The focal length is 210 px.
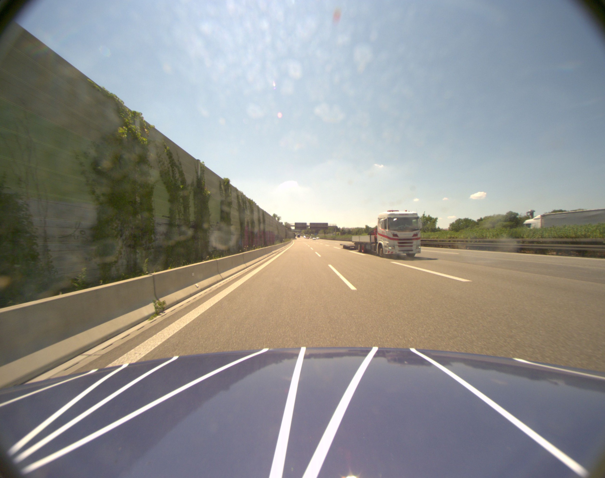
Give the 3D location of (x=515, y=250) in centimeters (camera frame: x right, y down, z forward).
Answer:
(1924, 78, 1931)

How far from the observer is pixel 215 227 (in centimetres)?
1266

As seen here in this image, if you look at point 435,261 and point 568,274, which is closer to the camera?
point 568,274

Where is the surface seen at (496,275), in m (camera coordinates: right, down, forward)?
(7.95, 1.41, 8.75)

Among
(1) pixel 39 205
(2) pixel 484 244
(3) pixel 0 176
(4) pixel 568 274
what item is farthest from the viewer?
(2) pixel 484 244

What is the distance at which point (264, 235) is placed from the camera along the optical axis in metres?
28.6

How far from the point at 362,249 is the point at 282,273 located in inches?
529

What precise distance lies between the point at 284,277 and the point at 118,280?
215 inches

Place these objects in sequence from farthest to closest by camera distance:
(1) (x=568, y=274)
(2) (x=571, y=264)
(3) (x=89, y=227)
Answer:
1. (2) (x=571, y=264)
2. (1) (x=568, y=274)
3. (3) (x=89, y=227)

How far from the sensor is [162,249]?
304 inches

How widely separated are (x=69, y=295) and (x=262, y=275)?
619 cm

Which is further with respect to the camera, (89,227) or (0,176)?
(89,227)

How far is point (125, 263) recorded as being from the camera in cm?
623

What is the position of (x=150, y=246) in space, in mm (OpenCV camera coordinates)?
(-5119, 160, 7117)

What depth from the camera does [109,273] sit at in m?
5.58

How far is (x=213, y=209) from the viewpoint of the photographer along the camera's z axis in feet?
40.2

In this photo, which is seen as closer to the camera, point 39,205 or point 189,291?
point 39,205

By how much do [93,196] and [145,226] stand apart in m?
1.65

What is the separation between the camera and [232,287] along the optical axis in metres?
7.66

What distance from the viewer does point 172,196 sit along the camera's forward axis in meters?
8.34

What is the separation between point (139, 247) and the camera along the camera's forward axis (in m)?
6.73

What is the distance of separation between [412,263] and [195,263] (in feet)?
40.8

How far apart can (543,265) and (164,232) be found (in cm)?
1842
